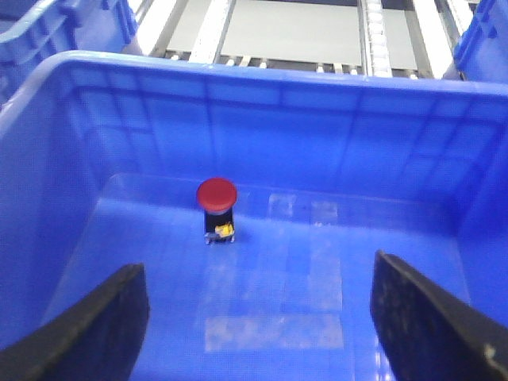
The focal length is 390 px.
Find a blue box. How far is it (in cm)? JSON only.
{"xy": [348, 167], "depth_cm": 41.6}
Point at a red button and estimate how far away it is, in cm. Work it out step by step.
Pixel: (217, 190)
Edge pixels: (203, 207), (229, 182)
Size in the image = √((229 - 203)² + (207 - 182)²) = 36 px
Physical size ≈ 3.5 cm
Depth = focal length × physical size / size in the image = 390 × 3.5 / 36 = 37.9 cm
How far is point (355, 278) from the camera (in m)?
0.394
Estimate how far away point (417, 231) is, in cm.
42.7
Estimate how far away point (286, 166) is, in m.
0.427
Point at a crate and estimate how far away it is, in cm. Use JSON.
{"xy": [44, 29], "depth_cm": 42.0}
